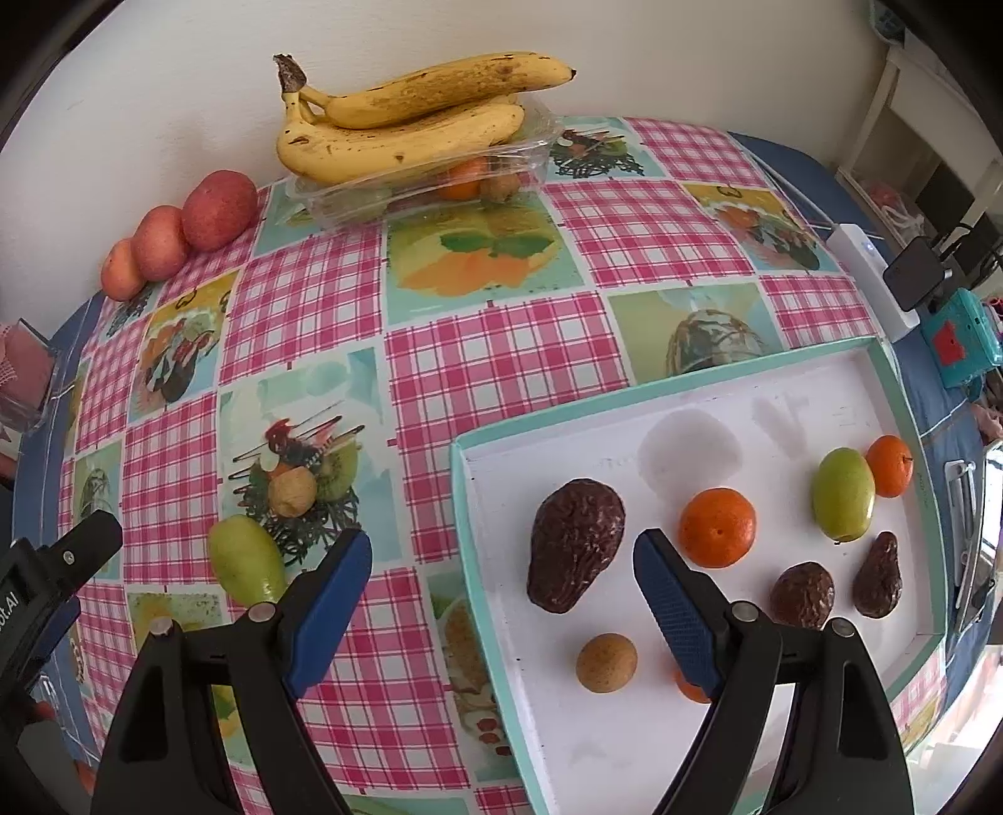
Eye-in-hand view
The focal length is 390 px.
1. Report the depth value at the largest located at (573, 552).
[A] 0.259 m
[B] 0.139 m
[B] 0.139 m
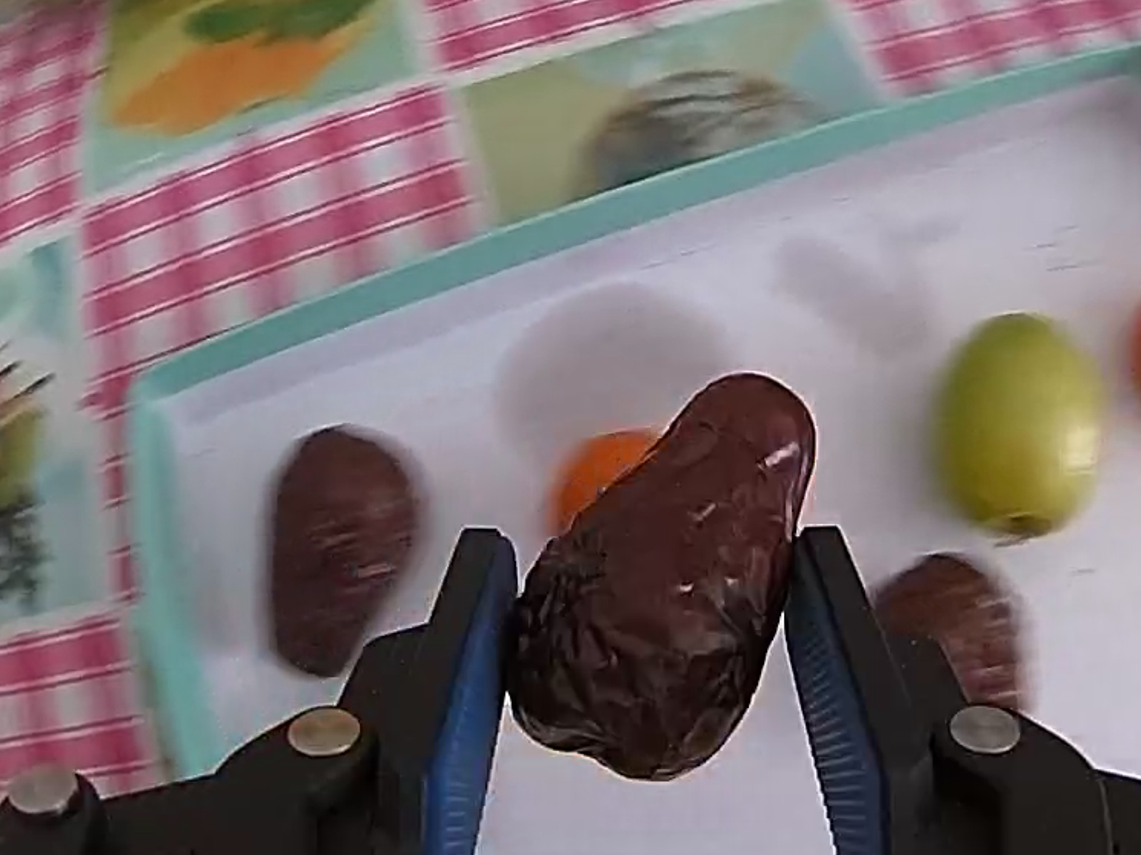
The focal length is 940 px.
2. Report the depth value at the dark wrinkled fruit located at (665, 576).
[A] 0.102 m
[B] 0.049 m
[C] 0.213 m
[A] 0.102 m
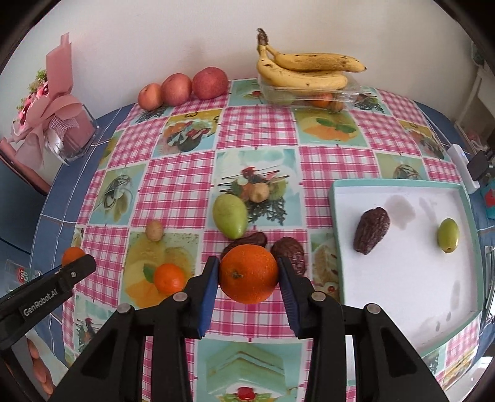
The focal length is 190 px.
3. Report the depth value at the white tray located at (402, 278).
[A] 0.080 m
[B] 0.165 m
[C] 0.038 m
[B] 0.165 m
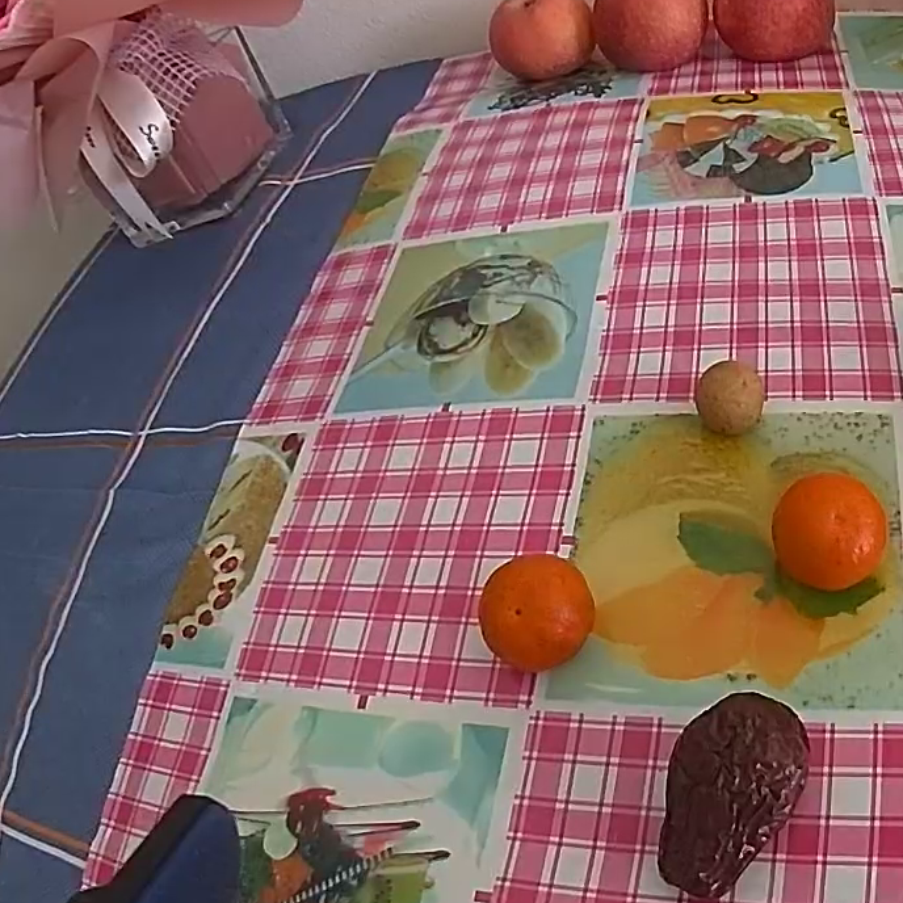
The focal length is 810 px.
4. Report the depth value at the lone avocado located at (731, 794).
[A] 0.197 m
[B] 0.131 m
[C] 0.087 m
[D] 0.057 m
[A] 0.197 m
